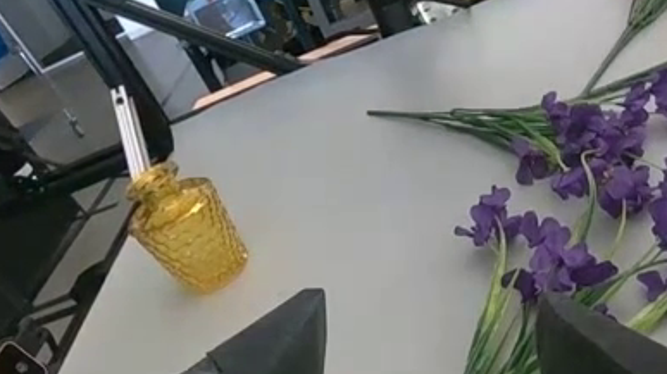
Operator: Is pixel x=617, y=35 farther from the camera than pixel x=528, y=140, or is it the other way around?
Robot: Pixel x=617, y=35.
Operator: From this vantage point, how far off is pixel x=571, y=42 (cm)?
Robot: 54.7 cm.
Operator: What's the distance from my viewpoint to pixel x=529, y=362 (cm)?
Robot: 26.0 cm.
Operator: What distance is there between pixel x=571, y=42 and pixel x=529, y=362 (cm)?
Robot: 39.5 cm.
Operator: Which of pixel x=73, y=261 or pixel x=333, y=214 is the shorter distance from the camera?
Robot: Pixel x=333, y=214.
Operator: Depth of pixel x=142, y=228 from the viewer (cm)?
Robot: 44.0 cm.
